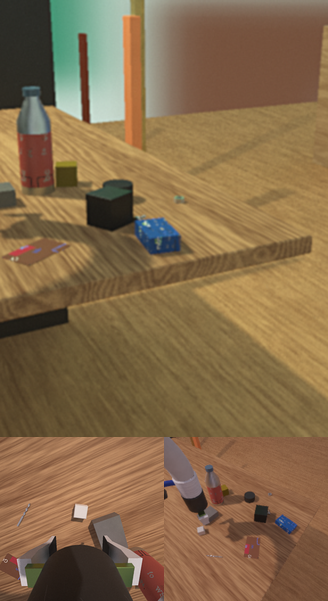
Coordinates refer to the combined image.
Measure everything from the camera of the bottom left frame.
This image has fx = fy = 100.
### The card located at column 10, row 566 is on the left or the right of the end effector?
Left.

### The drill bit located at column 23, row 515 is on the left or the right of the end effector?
Left.

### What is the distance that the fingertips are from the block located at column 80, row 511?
Approx. 0.074 m.

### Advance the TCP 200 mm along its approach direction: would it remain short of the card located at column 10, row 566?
Nope.

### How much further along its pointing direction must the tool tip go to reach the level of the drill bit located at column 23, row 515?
Approx. 0.086 m.

